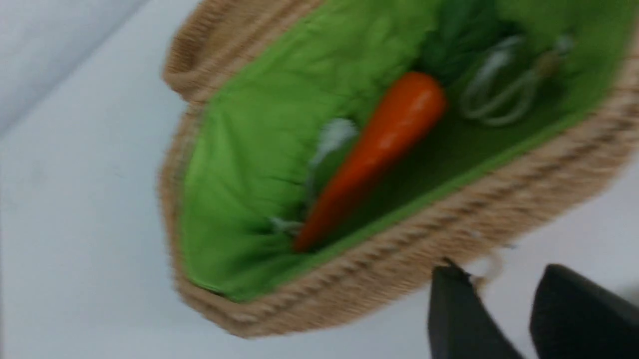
[request] I need the actual distance from the spot at (365, 52) to the spot at (315, 77), not the on-screen one. A rough figure will do.
[reply] 32 millimetres
[request] In three-dimensional space, how far apart are the spot at (299, 148) and the spot at (134, 91)? A rough figure will do.
[reply] 280 millimetres
[request] The spot at (299, 148): less than 200 millimetres from camera?
[reply] no
[request] For this image, determine the depth of the spot at (373, 148). A rough figure will do.
[reply] 262 millimetres
